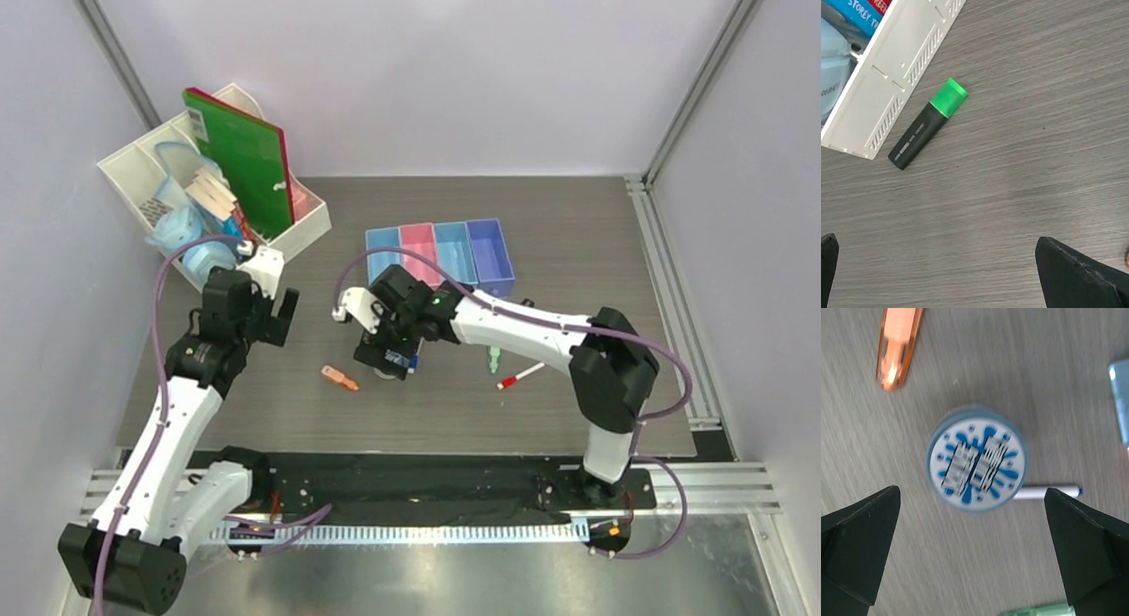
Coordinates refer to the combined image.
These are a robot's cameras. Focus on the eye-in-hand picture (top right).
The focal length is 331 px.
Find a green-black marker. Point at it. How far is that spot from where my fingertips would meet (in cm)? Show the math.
Where the fingertips would meet: pixel (940, 241), depth ≈ 14.9 cm
Green-black marker: pixel (928, 123), depth ≈ 33.4 cm
Ahead = object depth - fingertip depth = 33.4 - 14.9 = 18.5 cm
Right of the fingertips ≈ -1.7 cm
Down from the fingertips ≈ -9.6 cm
Distance = √(ahead² + right² + down²) = √(18.5² + (-1.7)² + (-9.6)²) = 20.9 cm
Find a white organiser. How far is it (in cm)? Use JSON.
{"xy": [888, 73], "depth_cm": 31.0}
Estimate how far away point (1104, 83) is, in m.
0.29
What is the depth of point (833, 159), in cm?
38.9
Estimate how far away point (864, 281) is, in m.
0.37
